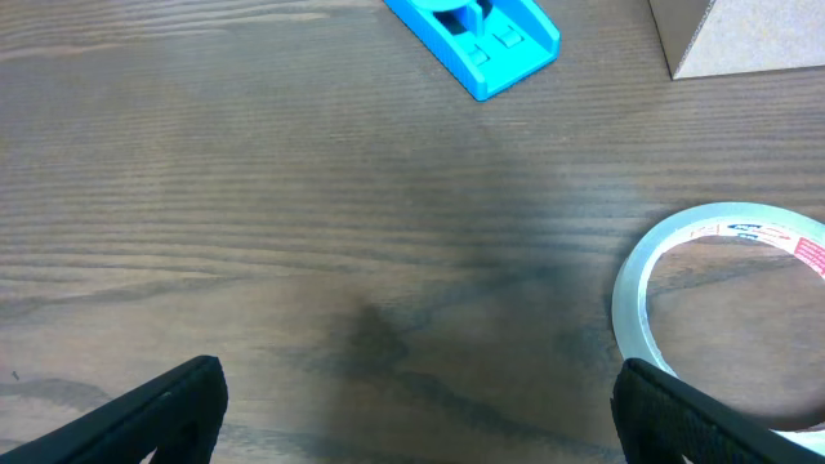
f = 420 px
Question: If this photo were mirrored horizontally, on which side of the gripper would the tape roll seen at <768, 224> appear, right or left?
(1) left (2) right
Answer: 1

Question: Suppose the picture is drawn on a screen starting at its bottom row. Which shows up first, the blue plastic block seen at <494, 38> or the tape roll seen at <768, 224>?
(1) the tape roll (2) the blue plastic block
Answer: 1

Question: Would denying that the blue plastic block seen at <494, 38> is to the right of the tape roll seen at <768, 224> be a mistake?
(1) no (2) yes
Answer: 1

